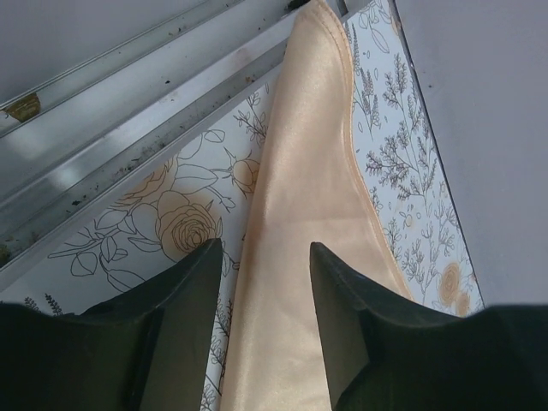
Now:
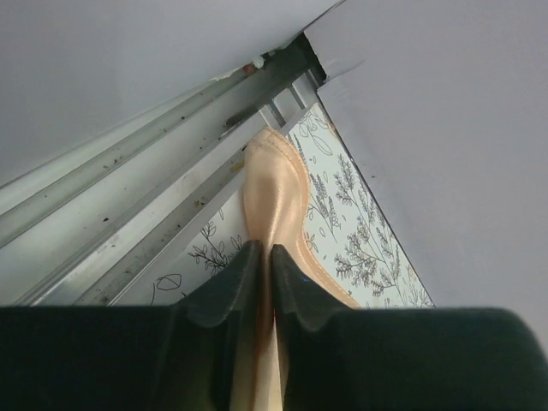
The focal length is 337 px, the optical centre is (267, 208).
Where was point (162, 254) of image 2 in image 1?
[211, 114]
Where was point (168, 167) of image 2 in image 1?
[226, 43]
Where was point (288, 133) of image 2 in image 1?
[346, 21]
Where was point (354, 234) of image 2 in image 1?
[392, 137]
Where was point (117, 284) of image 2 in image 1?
[173, 134]
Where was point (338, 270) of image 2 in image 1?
[368, 166]
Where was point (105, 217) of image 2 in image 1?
[167, 80]
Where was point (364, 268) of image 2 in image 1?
[395, 171]
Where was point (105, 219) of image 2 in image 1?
[167, 82]
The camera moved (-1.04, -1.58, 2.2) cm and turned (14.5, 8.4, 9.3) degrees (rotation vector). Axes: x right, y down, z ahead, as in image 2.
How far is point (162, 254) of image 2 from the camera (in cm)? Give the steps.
In image 1: (211, 114)
Lens distortion: small
Without the rotation = (211, 114) rotated by (-14.5, -8.4, -9.3) degrees = (154, 214)
Shift in y = 214 - 254 = -40 px
Pixels from centre = 214 - 208 = 6 px
Depth = (focal length * move down - pixels from centre * move ahead) / shift = (337 * (-1.58) - 6 * 2.2) / (-40) = (-532.46 - 13.2) / (-40) = -545.66 / (-40) = 13.6 cm
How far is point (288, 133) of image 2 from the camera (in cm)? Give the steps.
In image 1: (346, 21)
Lens distortion: small
Without the rotation = (346, 21) rotated by (-14.5, -8.4, -9.3) degrees = (269, 117)
Shift in x = 269 - 288 = -19 px
Pixels from centre = 269 - 267 = 2 px
Depth = (focal length * move right - pixels from centre * move ahead) / shift = (337 * (-1.04) - 2 * 2.2) / (-19) = (-350.48 - 4.4) / (-19) = -354.88 / (-19) = 18.7 cm
